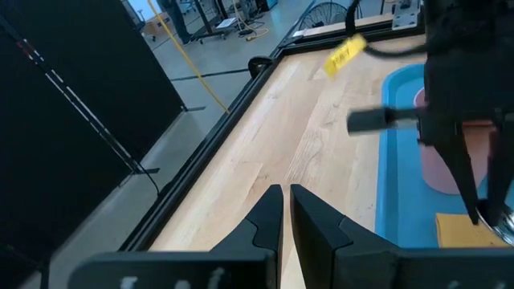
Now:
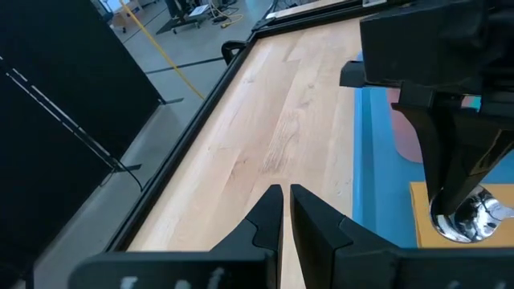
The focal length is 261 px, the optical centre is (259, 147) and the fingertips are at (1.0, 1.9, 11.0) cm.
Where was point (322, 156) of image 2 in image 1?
[344, 179]
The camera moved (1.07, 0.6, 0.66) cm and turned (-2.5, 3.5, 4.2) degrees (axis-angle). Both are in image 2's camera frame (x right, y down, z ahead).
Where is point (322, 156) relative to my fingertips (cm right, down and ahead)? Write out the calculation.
Same point in image 1: (344, 179)
Lens distortion: small
Corrected for the turn = (344, 179) rotated by (2.5, -3.5, -4.2) degrees = (328, 161)
Shift in x = 328 - 322 = 6 px, too small to triangulate
Depth: about 34.9 cm
Right of the camera = (x - centre x) * depth / focal length = (322 - 259) * 34.9 / 261 = 8.4 cm
Down from the camera = (y - centre y) * depth / focal length = (156 - 147) * 34.9 / 261 = 1.2 cm
From the fingertips = (right, down, depth) - fingertips = (8.4, 1.2, 34.9) - (1.0, 1.9, 11.0) = (7.4, -0.7, 23.9) cm
Would closing now pinch that exact spot? no
